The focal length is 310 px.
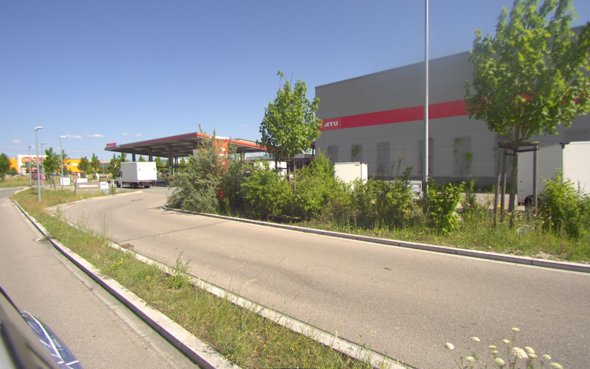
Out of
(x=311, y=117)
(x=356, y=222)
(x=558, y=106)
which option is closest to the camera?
(x=558, y=106)

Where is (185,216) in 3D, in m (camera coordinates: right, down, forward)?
(-4.23, 1.28, 12.37)

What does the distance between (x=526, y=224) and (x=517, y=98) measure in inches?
105

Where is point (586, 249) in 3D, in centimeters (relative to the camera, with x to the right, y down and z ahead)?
(493, 106, 511)

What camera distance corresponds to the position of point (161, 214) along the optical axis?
1352 centimetres

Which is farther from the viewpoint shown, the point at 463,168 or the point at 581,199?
the point at 463,168

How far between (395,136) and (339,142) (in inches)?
203

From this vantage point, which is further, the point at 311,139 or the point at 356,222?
the point at 311,139

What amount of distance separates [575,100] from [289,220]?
24.7ft

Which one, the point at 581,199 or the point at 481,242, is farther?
the point at 581,199

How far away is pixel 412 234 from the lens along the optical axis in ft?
22.7

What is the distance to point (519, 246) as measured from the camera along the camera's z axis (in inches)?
221

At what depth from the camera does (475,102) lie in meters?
7.89

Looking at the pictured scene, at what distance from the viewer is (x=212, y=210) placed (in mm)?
12539

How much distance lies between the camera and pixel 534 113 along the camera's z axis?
20.6ft

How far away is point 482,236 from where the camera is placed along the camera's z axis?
21.6 ft

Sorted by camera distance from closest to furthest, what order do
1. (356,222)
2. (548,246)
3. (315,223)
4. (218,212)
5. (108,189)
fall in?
(548,246) < (356,222) < (315,223) < (218,212) < (108,189)

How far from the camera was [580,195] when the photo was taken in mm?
6478

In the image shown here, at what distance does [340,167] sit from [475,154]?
11.4 meters

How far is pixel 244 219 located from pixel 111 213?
8297 mm

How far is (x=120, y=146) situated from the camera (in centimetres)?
5124

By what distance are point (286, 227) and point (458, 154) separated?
17.0 m

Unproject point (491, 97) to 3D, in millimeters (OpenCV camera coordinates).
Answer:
(4776, -1974, 7287)
